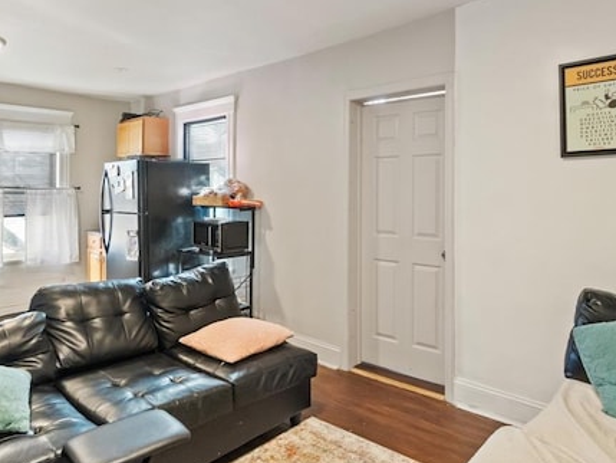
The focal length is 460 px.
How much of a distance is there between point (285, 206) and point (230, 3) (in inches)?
70.9

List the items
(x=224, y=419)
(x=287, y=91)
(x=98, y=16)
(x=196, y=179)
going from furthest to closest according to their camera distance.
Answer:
(x=196, y=179) → (x=287, y=91) → (x=98, y=16) → (x=224, y=419)

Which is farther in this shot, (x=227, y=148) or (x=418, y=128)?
(x=227, y=148)

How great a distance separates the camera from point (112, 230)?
4838 millimetres

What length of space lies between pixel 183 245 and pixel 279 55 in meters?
2.08

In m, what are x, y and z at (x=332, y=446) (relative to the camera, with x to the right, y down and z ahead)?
(0.13, 1.15, 2.57)

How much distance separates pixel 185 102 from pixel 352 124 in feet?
7.80

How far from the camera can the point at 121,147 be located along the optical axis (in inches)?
216

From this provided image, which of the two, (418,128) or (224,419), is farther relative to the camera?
(418,128)

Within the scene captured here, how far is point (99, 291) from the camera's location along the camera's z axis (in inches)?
105

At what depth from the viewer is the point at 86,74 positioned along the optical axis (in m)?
4.42

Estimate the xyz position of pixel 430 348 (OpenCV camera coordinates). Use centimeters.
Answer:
(90, 85, 347)

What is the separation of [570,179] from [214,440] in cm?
232

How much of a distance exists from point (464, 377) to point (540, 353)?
0.52m

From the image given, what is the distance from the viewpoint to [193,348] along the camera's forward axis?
2.69 meters

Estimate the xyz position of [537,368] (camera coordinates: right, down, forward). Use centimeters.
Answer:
(132, 78, 275)

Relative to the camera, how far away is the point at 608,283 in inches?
97.0

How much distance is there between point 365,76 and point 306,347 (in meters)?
2.27

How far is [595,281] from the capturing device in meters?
2.50

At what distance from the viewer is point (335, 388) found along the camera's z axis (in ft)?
11.0

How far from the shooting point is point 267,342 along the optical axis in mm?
2715

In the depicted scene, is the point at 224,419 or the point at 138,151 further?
the point at 138,151

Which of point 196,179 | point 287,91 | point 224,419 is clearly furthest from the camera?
point 196,179
